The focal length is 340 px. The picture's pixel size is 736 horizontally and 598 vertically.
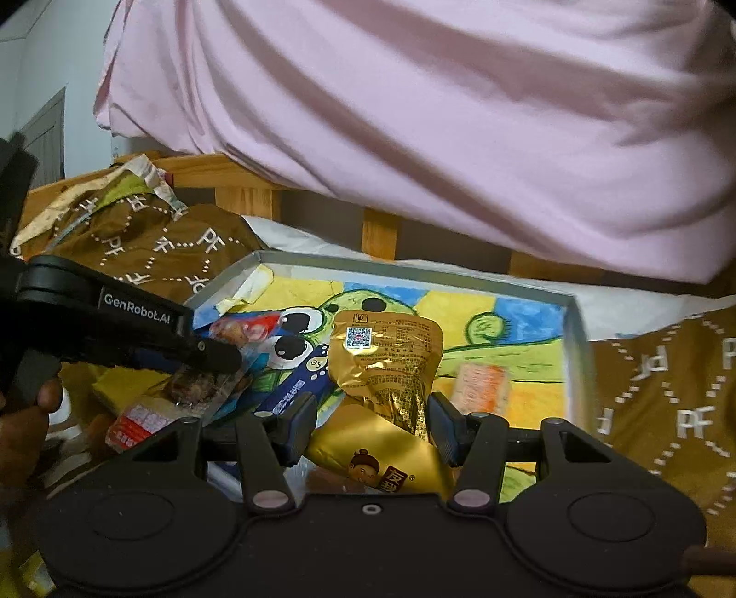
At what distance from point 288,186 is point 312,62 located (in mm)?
168

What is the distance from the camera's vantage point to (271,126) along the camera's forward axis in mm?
381

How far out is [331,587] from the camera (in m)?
0.036

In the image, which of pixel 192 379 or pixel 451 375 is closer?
pixel 192 379

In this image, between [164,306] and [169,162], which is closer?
[164,306]

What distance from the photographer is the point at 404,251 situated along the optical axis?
1.400 feet

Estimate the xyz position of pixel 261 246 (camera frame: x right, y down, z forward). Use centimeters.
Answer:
(-14.0, -8.9, 41.0)

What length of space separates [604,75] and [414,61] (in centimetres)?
22.4

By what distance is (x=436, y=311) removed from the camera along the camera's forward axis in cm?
31.2

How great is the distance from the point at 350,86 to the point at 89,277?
0.341 m

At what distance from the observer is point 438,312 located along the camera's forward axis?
311 mm

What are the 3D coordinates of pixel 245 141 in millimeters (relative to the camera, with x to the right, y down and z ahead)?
(-179, -246, 411)

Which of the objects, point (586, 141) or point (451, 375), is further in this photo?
point (586, 141)

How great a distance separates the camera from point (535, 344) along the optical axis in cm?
26.8

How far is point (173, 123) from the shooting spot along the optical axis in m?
0.480

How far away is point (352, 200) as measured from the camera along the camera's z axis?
389 mm

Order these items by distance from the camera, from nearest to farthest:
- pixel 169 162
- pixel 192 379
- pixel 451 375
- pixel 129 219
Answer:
pixel 192 379, pixel 451 375, pixel 129 219, pixel 169 162

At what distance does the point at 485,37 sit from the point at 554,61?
0.259 ft

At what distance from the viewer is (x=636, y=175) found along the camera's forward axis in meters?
0.274

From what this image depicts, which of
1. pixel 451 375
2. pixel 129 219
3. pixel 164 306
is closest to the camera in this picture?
pixel 164 306

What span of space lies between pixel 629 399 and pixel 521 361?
0.319 ft

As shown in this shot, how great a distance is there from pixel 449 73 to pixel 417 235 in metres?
0.207

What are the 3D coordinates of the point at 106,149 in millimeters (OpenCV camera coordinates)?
(-705, -445, 619)
